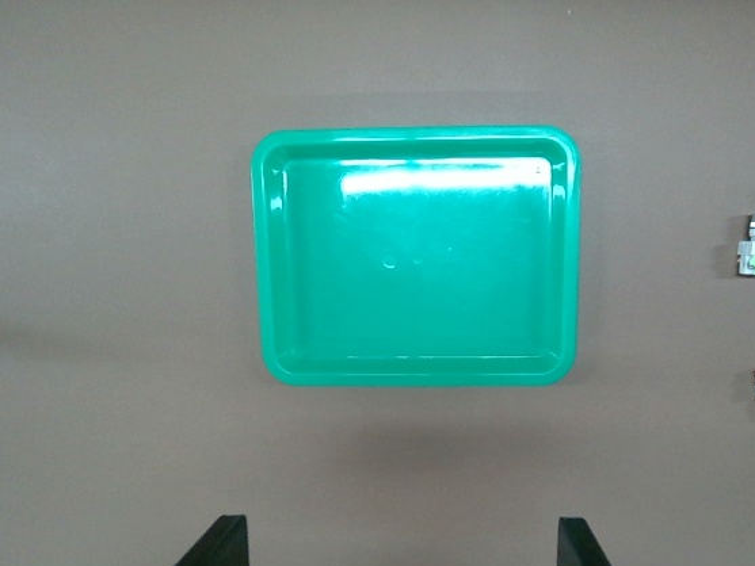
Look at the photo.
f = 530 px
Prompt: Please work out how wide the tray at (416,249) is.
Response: 331 mm

